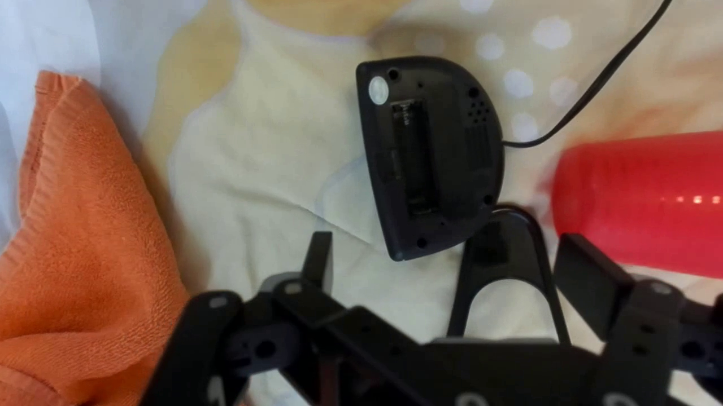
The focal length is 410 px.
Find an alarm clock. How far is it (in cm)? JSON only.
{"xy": [458, 135], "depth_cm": 20.5}
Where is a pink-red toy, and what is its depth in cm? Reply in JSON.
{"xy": [638, 203], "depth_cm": 18.3}
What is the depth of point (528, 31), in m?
0.218
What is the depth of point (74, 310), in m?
0.247
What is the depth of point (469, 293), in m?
0.241
